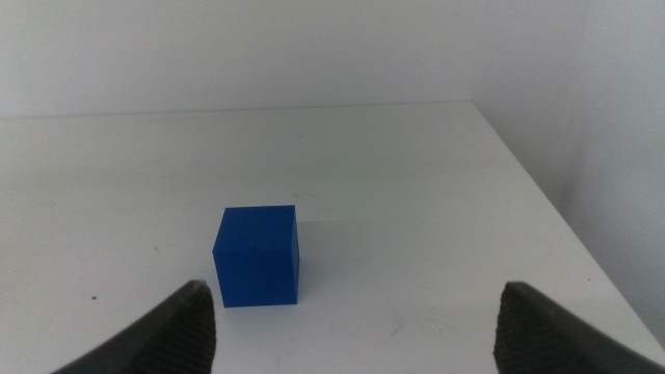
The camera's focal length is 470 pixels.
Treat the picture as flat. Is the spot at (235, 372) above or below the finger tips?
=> below
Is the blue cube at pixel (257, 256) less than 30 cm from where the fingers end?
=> yes
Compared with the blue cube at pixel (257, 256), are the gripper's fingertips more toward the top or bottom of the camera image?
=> bottom
